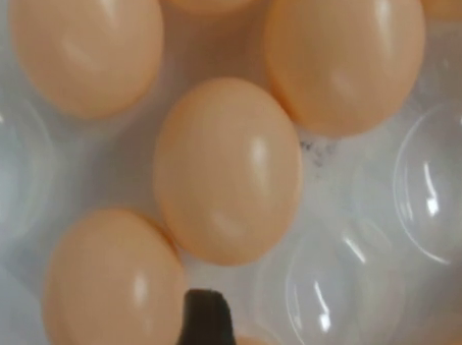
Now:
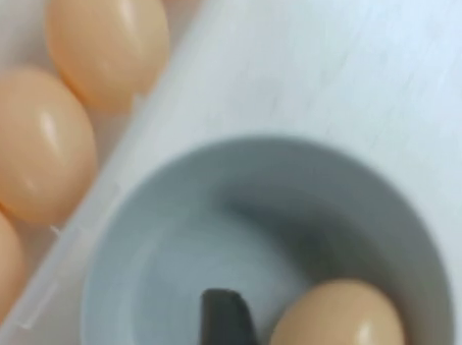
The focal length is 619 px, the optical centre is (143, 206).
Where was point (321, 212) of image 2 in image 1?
out of view
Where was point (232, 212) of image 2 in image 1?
out of view
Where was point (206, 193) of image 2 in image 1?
out of view
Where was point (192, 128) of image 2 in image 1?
out of view
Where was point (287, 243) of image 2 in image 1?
out of view
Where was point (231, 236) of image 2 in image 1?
out of view
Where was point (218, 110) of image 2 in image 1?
out of view
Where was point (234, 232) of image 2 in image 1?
out of view
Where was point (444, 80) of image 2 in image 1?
out of view
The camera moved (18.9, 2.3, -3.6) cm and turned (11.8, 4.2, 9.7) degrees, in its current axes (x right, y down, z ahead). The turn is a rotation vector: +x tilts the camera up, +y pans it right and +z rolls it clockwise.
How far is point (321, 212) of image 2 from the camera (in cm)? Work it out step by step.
In image 1: out of view, so can't triangulate
Depth by eye ≈ 24.2 cm
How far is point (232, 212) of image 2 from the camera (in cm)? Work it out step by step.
In image 1: out of view, so can't triangulate
Depth by eye ≈ 25.2 cm
